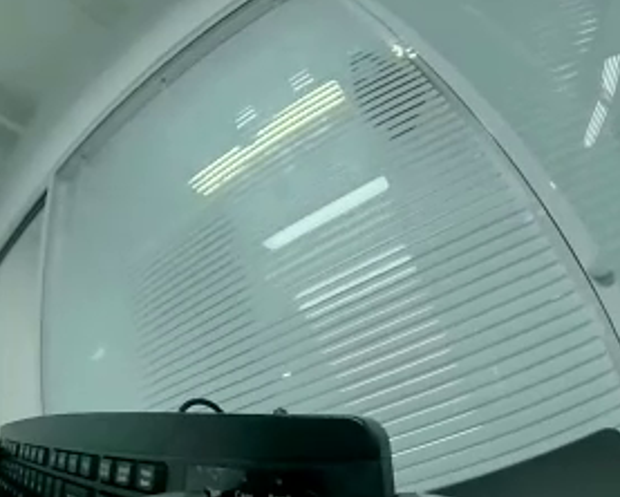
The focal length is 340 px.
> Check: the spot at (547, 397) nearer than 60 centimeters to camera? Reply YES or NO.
YES
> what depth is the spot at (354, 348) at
45.6 centimeters
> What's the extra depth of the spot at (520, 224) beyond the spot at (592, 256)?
6.5 centimeters
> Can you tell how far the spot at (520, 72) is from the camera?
51.6 centimeters
